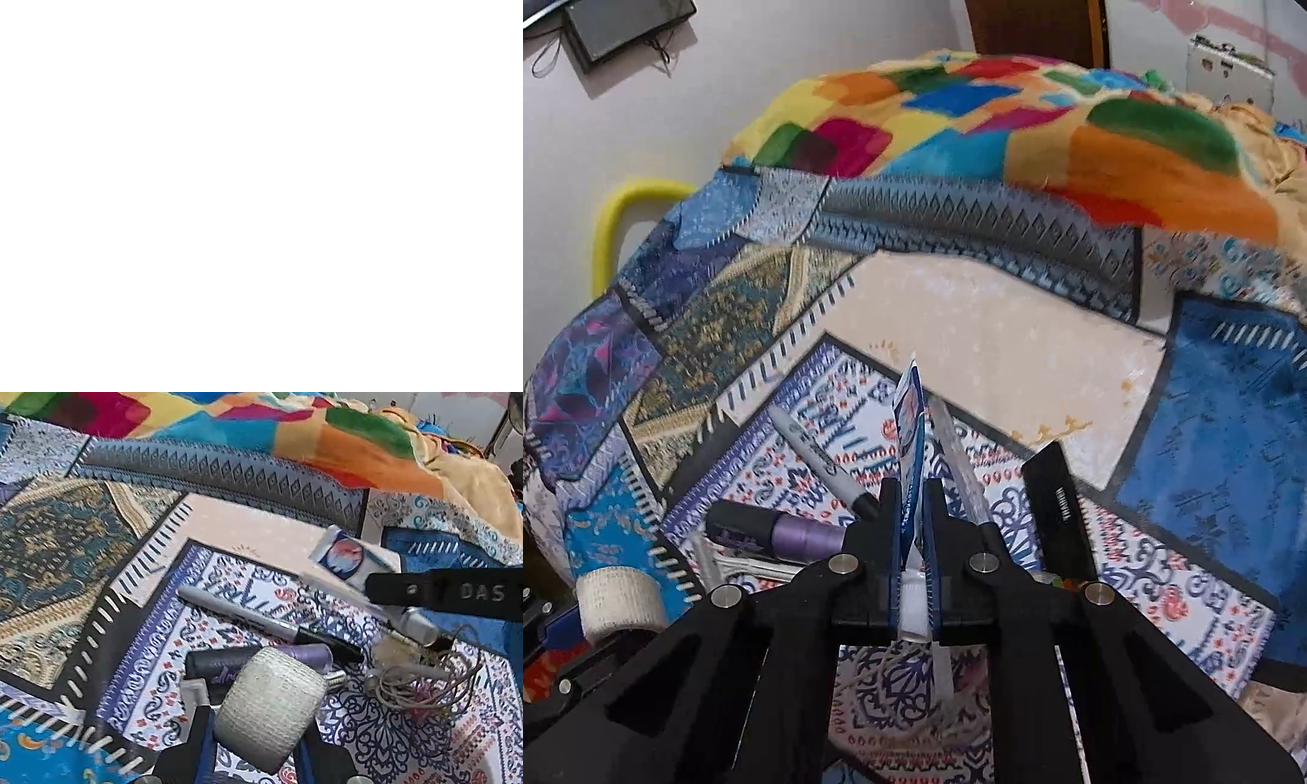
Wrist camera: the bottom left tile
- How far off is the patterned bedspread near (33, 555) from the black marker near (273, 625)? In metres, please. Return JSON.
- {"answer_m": 0.198}
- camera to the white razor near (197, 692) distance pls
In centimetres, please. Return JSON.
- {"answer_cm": 17.2}
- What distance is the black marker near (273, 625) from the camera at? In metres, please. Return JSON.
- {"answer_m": 0.236}
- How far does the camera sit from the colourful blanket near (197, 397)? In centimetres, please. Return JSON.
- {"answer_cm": 52.3}
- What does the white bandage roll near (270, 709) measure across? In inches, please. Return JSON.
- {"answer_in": 1.0}
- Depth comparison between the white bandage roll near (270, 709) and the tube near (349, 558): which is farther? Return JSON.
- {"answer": "tube"}
